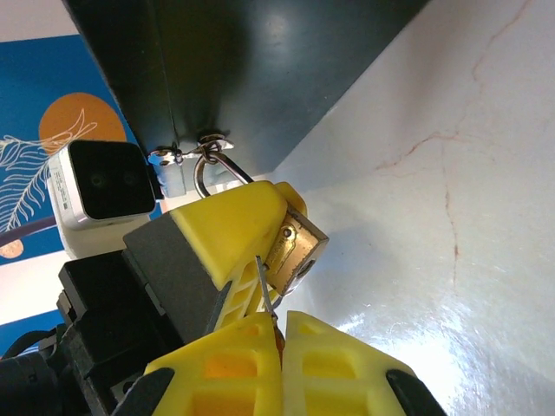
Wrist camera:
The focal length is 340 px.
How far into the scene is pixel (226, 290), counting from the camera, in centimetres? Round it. Its depth is about 12 cm.
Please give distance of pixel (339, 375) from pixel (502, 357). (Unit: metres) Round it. Close to 0.05 m.
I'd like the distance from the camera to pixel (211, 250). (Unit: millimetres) That's 117 mm.
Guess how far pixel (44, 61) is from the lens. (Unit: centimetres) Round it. Maybe 66 cm.
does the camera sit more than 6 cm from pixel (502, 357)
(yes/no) yes
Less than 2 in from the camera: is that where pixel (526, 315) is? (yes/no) no
